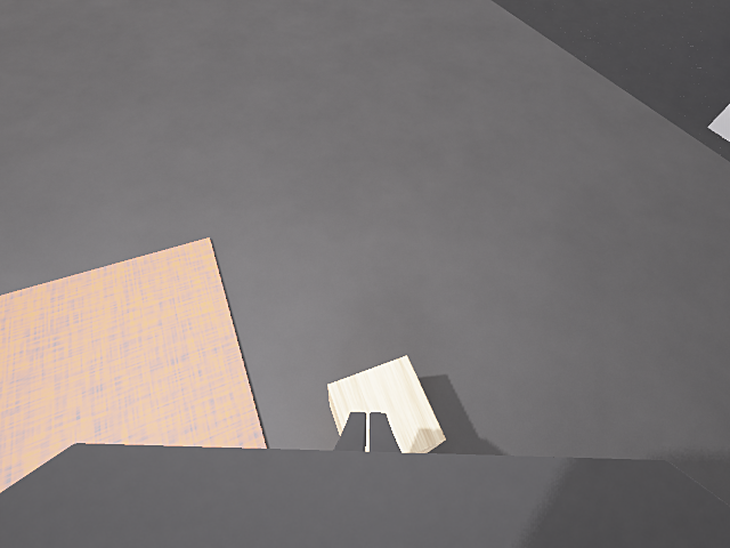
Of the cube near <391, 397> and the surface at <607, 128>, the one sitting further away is the surface at <607, 128>.
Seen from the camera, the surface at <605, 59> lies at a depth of 1.972 meters.
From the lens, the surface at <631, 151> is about 0.344 meters away.
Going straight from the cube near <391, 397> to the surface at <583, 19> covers 2.872 meters.
